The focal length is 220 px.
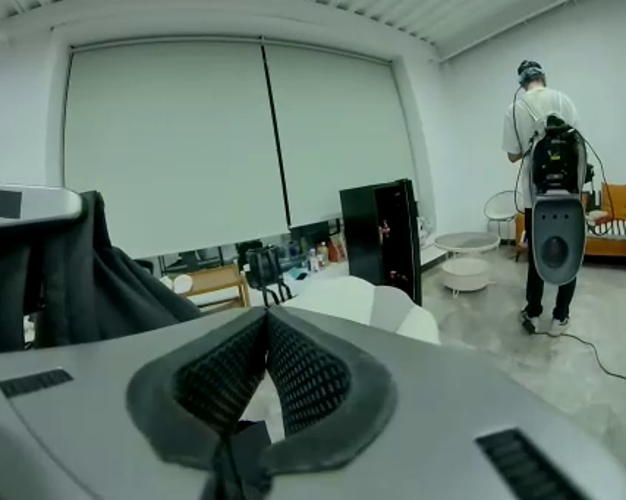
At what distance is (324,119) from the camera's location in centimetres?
186.3

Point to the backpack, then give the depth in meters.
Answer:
(82, 274), 0.126 meters

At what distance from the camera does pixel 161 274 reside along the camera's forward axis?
79.14 inches

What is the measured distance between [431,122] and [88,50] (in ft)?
12.176

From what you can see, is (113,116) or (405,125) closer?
(113,116)

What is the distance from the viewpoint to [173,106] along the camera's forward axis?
122.8cm

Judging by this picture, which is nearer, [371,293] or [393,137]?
[371,293]

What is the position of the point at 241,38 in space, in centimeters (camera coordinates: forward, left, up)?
(131.6, 57.5, 184.4)

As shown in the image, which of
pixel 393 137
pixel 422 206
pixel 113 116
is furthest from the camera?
pixel 422 206

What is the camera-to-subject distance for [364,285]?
1463 millimetres

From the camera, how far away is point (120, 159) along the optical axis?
113.0 centimetres

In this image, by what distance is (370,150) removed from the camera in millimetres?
2170

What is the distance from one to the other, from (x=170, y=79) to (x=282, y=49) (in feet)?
3.654

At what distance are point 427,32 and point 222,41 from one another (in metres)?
2.662

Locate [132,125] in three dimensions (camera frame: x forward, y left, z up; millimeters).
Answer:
(1113, 1319, 864)

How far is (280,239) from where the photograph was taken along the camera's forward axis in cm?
240.2

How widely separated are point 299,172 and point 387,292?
116.8cm

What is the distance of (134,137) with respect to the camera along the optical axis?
1.140 meters
